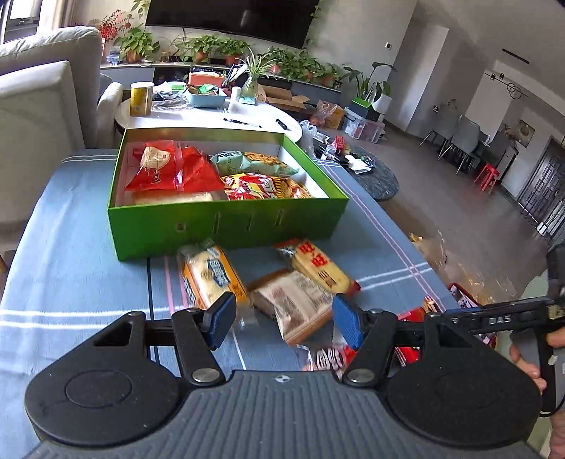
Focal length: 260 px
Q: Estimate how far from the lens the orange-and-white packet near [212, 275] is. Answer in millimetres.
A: ~225 mm
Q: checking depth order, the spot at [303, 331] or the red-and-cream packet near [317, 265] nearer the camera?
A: the spot at [303, 331]
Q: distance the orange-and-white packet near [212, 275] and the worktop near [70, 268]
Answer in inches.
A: ~6.4 in
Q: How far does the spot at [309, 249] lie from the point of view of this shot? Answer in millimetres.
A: ~303 mm
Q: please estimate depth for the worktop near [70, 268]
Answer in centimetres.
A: ~21.2 cm
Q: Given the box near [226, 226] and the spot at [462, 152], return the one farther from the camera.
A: the spot at [462, 152]
